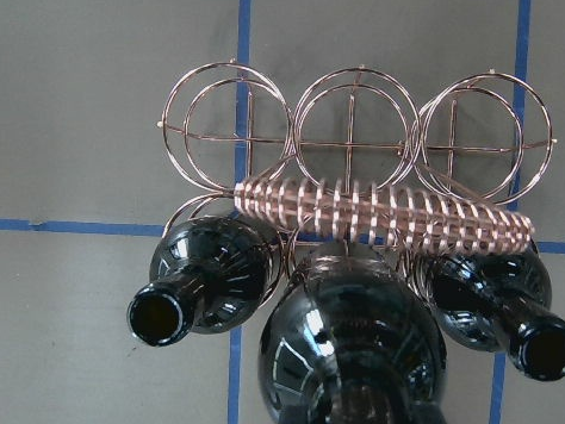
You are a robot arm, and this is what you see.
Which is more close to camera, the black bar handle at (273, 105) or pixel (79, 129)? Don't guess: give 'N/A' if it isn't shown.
N/A

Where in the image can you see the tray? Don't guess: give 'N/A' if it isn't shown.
N/A

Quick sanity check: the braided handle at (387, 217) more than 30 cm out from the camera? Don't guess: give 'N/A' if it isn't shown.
no

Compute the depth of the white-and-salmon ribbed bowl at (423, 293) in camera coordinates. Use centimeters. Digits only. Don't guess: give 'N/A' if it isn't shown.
N/A

